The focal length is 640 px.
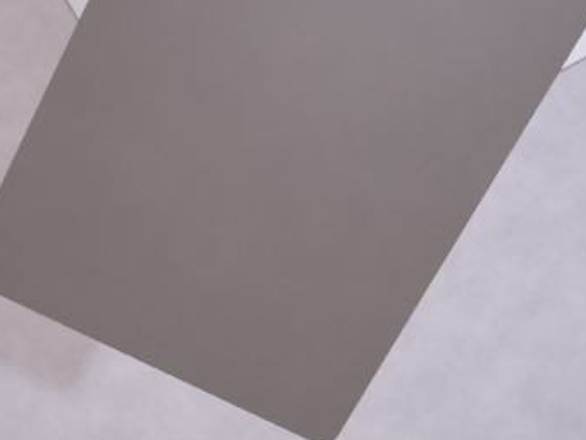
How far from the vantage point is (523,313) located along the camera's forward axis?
45.73 inches

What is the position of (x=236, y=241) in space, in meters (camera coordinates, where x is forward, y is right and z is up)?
(0.307, -0.027, -0.010)

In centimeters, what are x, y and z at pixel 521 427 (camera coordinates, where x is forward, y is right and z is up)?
(121.7, 42.0, -38.0)

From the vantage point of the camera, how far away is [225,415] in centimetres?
116.2

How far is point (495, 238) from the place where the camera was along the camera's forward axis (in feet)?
3.683

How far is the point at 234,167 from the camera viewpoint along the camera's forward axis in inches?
11.72

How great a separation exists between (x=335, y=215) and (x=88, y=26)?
0.143 m

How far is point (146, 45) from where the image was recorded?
28.1 cm

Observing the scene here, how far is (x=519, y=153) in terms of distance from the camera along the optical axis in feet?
3.574

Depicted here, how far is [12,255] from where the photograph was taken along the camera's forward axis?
299 millimetres

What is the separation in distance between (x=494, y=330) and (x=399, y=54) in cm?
96.6

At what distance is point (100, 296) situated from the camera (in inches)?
12.11

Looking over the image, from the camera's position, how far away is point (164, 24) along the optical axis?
279 millimetres

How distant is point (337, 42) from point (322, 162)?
0.056m

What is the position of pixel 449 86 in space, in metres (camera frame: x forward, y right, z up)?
(0.297, 0.072, 0.062)
